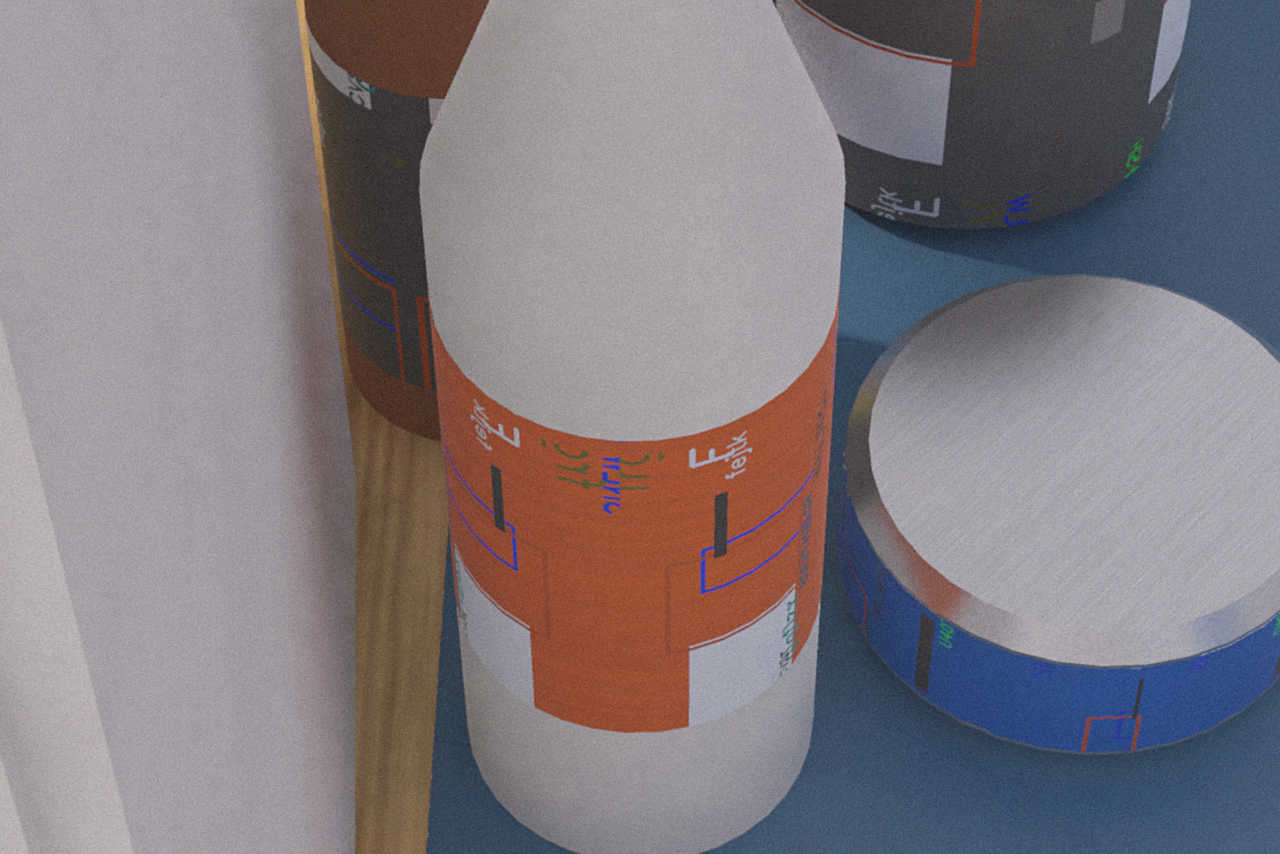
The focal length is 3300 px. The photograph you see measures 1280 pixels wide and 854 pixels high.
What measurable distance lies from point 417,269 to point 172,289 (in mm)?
248

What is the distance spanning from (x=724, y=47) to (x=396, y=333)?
17.2 centimetres

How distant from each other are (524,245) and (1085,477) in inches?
5.98

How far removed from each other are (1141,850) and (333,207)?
0.18 meters

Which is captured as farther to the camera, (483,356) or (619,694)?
(619,694)

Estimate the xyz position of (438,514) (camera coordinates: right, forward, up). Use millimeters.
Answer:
(-37, 599, -16)

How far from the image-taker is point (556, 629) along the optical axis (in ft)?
1.66

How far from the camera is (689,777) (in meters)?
0.54

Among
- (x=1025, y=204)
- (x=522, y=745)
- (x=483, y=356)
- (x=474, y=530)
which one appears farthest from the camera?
(x=1025, y=204)

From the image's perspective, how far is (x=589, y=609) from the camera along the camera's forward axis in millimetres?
497

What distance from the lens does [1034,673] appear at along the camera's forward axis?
1.790 feet

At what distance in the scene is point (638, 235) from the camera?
0.44 m

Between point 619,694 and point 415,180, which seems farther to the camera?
point 415,180

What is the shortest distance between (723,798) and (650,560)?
73 mm

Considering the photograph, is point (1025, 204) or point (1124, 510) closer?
point (1124, 510)

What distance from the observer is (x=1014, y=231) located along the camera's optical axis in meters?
0.64

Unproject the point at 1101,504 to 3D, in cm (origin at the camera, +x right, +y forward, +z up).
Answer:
(7.8, 55.6, -1.3)

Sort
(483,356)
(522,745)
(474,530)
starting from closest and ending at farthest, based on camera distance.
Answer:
(483,356) < (474,530) < (522,745)

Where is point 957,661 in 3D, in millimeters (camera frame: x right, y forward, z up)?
(53, 553, -39)

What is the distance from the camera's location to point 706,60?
427mm

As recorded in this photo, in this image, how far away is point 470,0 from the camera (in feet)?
1.72

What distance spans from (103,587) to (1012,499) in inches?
12.20

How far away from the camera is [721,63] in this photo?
429 mm
